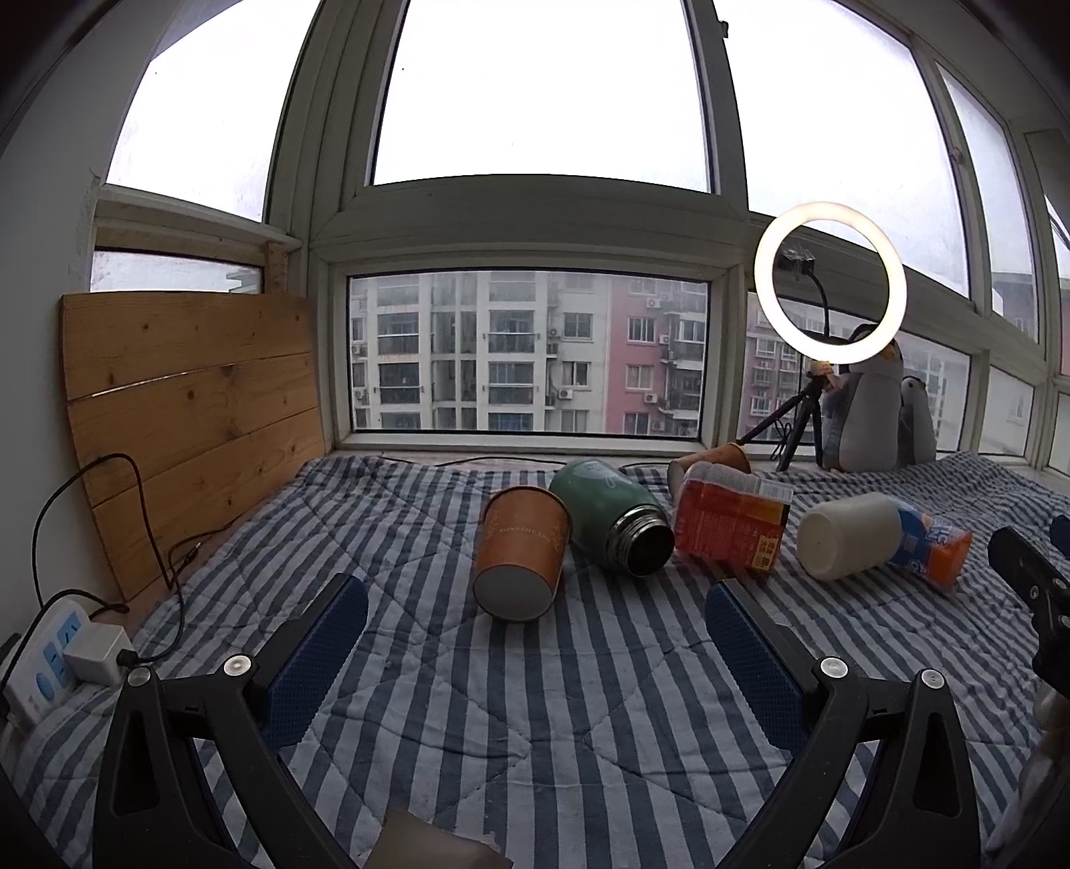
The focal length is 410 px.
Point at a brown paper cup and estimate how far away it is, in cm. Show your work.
Position in the image: (525, 532)
Edge pixels: (477, 545), (562, 561)
Span in pixels = √((562 − 477)² + (561 − 545)²) = 86 px
Actual span ≈ 5.9 cm
Distance = focal length × actual span ÷ span in pixels = 410 × 5.9 ÷ 86 = 28.1 cm
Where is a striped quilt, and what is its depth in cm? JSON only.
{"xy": [596, 734], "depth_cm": 17.4}
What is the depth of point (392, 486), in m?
0.485
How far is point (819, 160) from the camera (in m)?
0.538
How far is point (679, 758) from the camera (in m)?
0.154
